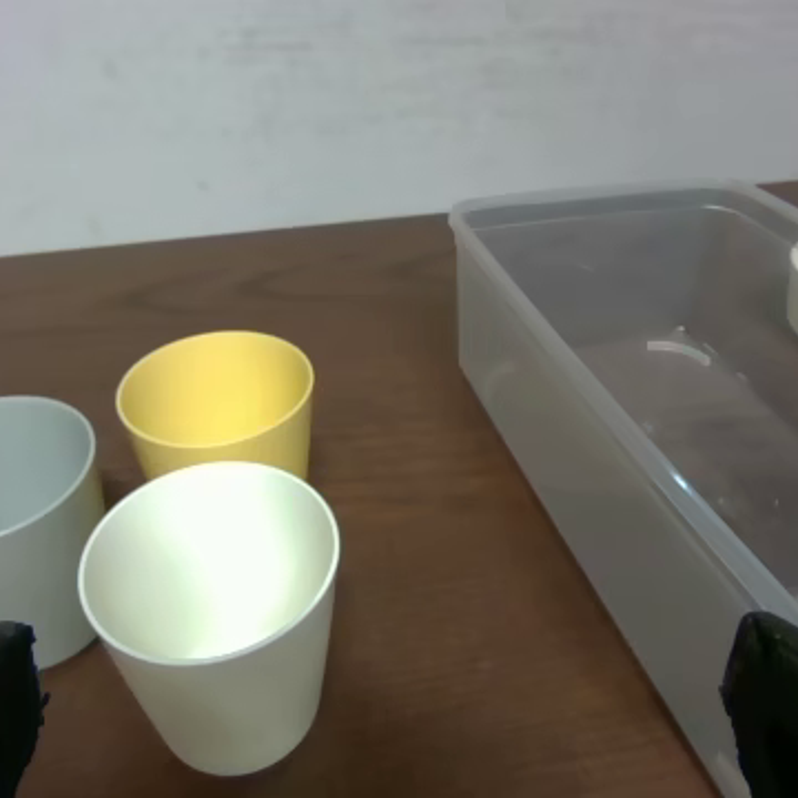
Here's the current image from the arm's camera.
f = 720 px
Which lateral side of the fingertips, as seen in the photo, is the container at (x=765, y=477) on? Answer: right
Horizontally, relative to the yellow cup at (x=218, y=391), is the container at (x=765, y=477) left or right in the picture? Answer: right
